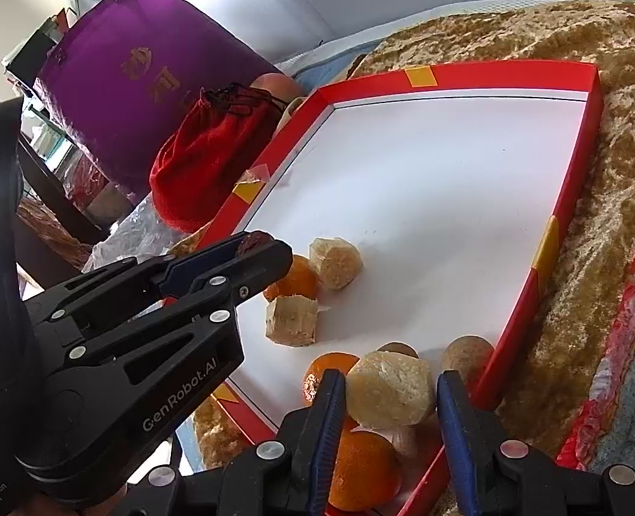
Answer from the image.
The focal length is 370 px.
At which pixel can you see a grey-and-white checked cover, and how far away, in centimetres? The camera can't see the grey-and-white checked cover from here.
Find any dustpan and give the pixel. I can't find the dustpan in this picture.
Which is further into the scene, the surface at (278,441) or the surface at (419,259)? Farther: the surface at (419,259)
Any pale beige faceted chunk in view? Yes
